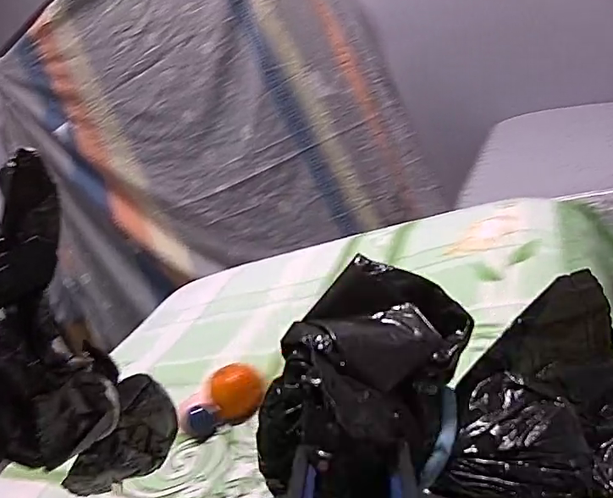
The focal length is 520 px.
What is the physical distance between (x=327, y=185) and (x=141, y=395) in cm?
148.7

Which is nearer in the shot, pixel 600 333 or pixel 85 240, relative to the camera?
pixel 600 333

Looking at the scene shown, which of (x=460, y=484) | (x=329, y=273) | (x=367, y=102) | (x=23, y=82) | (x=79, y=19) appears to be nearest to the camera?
(x=460, y=484)

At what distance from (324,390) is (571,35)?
1.951m

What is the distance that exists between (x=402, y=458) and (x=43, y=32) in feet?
7.468

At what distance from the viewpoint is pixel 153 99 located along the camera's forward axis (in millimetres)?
1775

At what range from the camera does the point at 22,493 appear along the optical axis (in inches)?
20.59

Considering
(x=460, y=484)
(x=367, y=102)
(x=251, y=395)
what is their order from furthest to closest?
1. (x=367, y=102)
2. (x=251, y=395)
3. (x=460, y=484)

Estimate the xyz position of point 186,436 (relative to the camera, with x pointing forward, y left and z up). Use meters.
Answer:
(0.501, 0.126, -0.189)

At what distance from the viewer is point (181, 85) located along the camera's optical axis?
5.615 ft

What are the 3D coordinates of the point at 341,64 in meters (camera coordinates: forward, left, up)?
(1.507, -0.097, 0.561)

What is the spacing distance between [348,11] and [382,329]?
165.5 cm

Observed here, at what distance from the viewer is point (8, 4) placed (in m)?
2.512

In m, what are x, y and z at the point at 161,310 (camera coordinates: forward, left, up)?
(0.945, 0.273, -0.109)

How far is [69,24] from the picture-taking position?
1.771 m

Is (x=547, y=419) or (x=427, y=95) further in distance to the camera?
(x=427, y=95)

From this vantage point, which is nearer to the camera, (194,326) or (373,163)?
(194,326)

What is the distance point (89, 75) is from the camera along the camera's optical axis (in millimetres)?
1839

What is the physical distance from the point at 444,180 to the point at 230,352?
62.91 inches

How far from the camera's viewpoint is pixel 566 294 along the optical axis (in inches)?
6.40

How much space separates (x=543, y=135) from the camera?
1.472m

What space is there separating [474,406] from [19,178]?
186 mm

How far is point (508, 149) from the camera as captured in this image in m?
1.474
